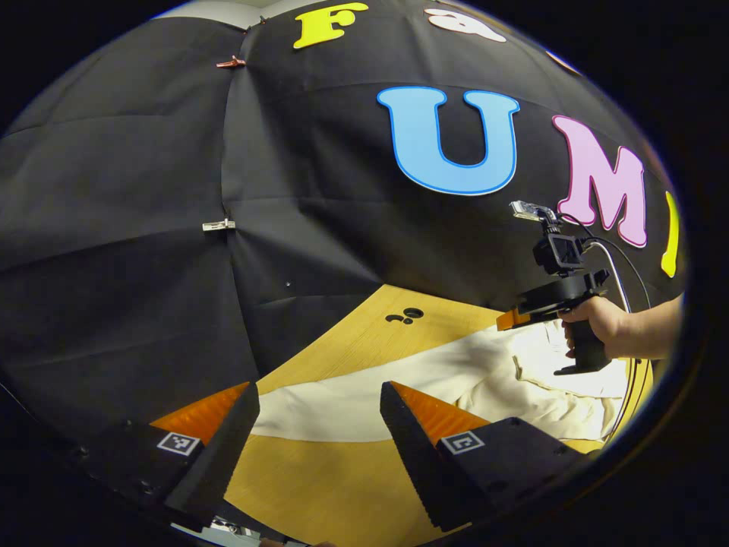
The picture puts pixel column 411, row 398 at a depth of 5 inches.
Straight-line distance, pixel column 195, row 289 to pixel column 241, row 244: 8 inches.
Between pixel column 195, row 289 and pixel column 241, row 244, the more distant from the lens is pixel column 241, row 244.
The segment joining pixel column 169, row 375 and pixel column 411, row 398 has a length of 27 inches.
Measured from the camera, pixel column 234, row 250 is 25 inches away.
